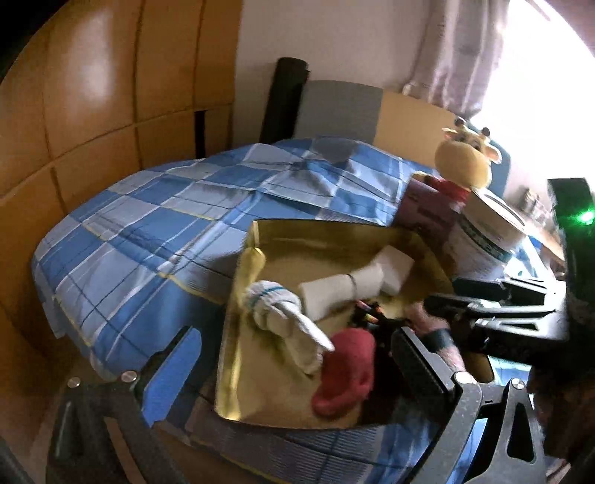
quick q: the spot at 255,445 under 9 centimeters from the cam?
No.
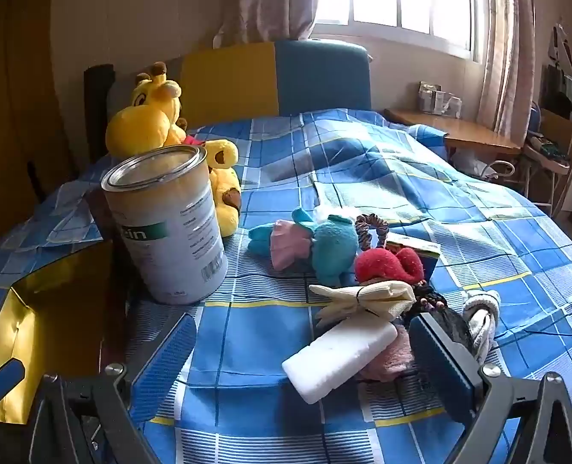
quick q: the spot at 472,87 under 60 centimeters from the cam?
No.
